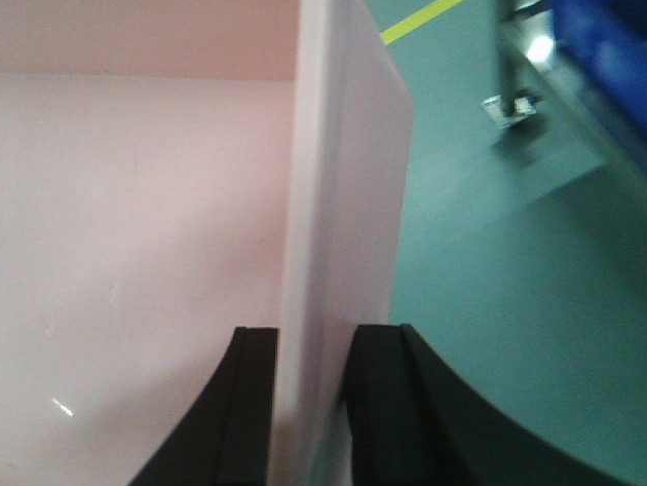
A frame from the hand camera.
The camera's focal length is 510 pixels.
the surface at (243, 278) range from camera:
20.2 cm
greater camera distance (the surface at (577, 288), the wall located at (338, 183)):
the surface at (577, 288)
the surface at (418, 383) distance from viewpoint:
9.2 cm
farther from camera (the surface at (168, 477) vs the surface at (349, 461)):
the surface at (349, 461)
the surface at (5, 443) vs the surface at (483, 438) nearer camera:
the surface at (483, 438)
Euclidean distance the surface at (418, 383) to the wall located at (338, 183):
4.2 cm
the surface at (168, 477) ↔ the surface at (243, 278) distance:
13.5 cm
measured distance the surface at (349, 461) to the surface at (5, 443):
14.9 cm
